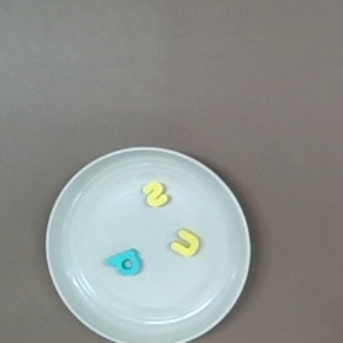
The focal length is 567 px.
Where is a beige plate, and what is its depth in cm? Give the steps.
Location: (152, 311)
Edge pixels: (46, 247), (250, 247)
Apparent size = 250 − 46 = 204 px
Physical size ≈ 20.0 cm
Depth = focal length × physical size ÷ apparent size = 567 × 20.0 ÷ 204 = 55.6 cm
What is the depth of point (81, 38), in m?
0.546
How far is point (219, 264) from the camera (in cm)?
56.1
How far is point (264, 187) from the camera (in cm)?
55.9
